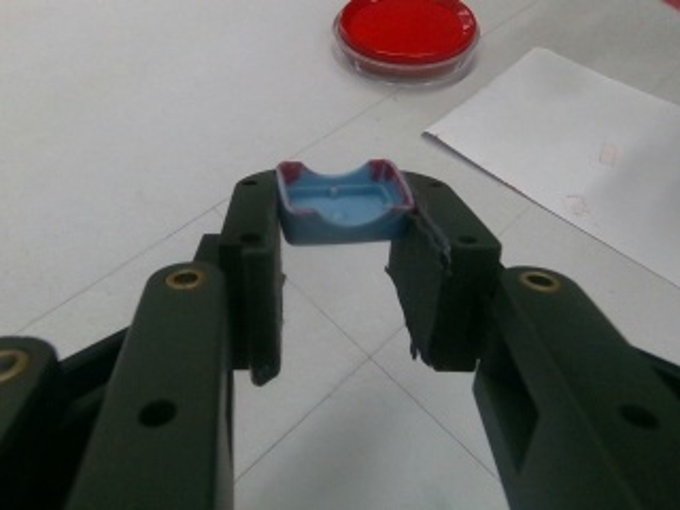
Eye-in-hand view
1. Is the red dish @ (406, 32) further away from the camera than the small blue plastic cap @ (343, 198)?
Yes
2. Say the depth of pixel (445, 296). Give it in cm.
8.1
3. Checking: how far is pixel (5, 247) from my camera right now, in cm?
17.8
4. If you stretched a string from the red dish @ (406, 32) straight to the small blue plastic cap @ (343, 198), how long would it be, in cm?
20.2
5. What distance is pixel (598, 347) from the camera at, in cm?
6.3
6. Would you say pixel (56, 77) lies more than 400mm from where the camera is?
No
